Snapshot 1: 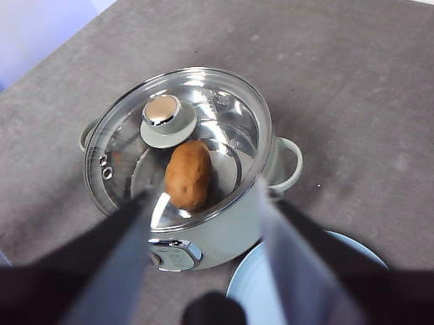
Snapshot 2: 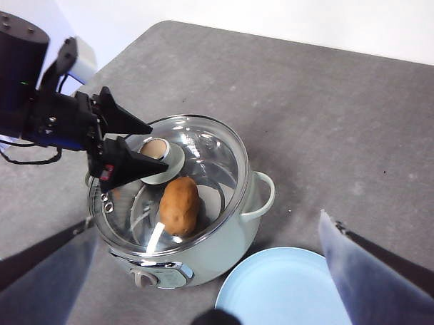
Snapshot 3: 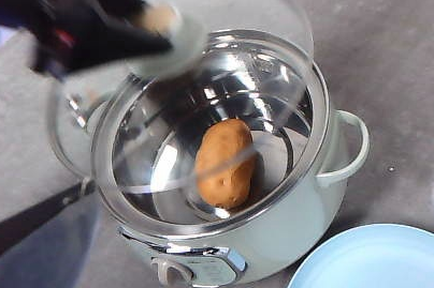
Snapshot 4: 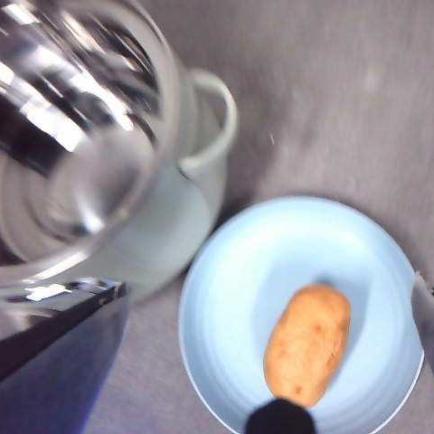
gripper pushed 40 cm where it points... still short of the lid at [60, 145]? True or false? False
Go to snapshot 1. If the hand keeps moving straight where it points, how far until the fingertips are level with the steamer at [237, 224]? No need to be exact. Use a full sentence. The along-axis distance from the fingertips to the steamer at [237, 224] works out to 24 cm.
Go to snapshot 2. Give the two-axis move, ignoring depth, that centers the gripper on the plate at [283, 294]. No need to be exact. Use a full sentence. The horizontal and vertical correction to target the plate at [283, 294] is 10 cm to the right and 26 cm down.
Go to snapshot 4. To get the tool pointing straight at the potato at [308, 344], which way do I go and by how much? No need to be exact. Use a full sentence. Lining up the fingers on the potato at [308, 344] means moving them 2 cm to the right and 12 cm down.
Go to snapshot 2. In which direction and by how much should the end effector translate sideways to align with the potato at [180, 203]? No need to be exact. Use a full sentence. The side-to-side move that centers the gripper on the potato at [180, 203] is 4 cm to the left.
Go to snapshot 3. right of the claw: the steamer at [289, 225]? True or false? True
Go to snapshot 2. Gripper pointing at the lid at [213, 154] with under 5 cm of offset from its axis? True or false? False
